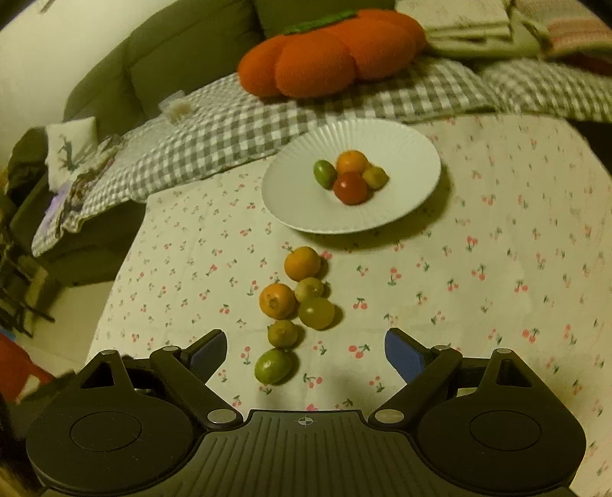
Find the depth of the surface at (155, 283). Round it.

Roughly 0.38 metres from the viewpoint.

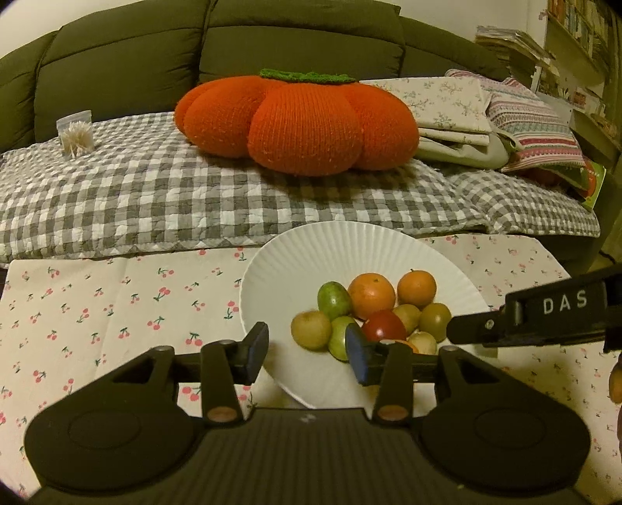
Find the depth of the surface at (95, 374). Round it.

Roughly 0.17 metres from the viewpoint.

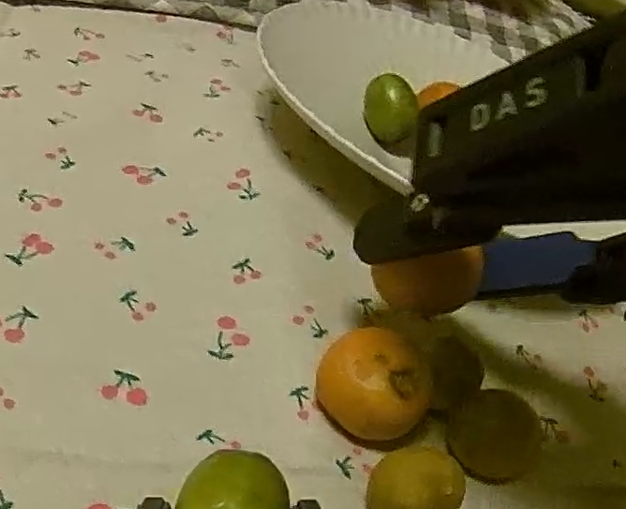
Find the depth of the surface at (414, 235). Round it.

Roughly 0.19 metres from the viewpoint.

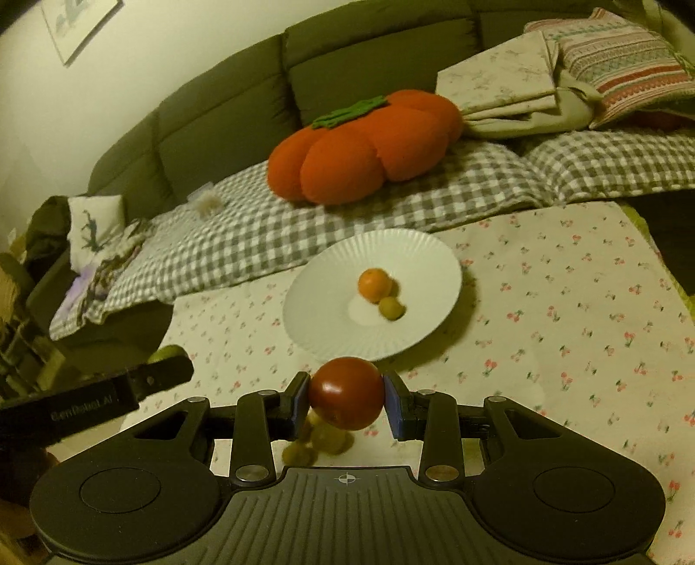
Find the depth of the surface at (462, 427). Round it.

Roughly 0.09 metres from the viewpoint.

